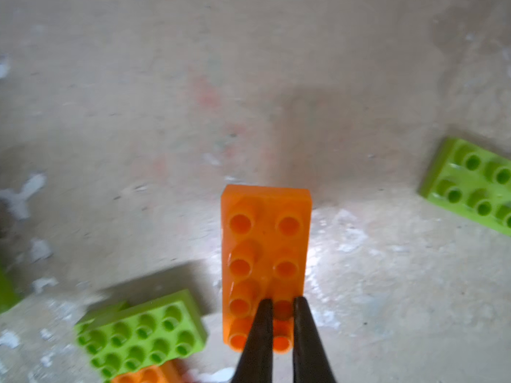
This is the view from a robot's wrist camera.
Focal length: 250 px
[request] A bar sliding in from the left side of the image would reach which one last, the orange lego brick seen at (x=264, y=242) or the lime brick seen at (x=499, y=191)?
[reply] The lime brick
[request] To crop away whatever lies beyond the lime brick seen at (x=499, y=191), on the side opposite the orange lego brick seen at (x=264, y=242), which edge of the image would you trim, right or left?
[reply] Right
